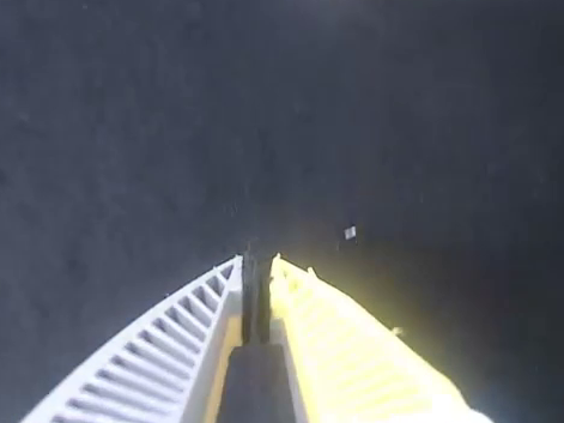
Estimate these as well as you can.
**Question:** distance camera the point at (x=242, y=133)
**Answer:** 0.21m

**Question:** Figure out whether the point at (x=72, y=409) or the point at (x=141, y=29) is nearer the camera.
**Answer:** The point at (x=72, y=409)

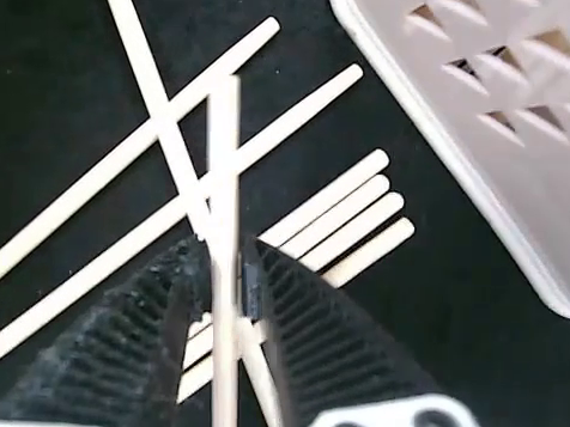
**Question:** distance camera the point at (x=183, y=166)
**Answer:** 0.15m

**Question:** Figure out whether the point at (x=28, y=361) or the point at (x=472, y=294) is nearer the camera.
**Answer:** The point at (x=28, y=361)

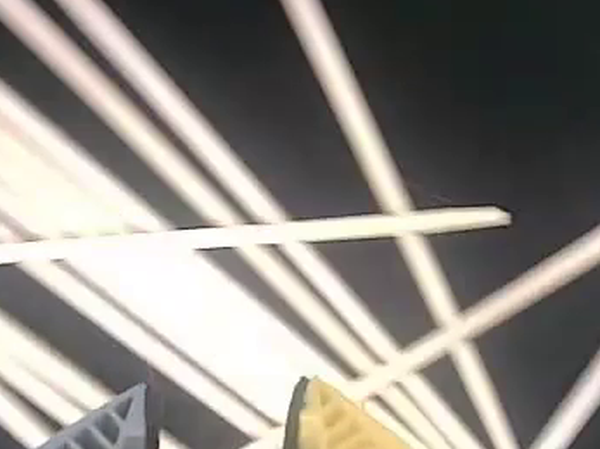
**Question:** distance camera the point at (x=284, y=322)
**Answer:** 0.24m

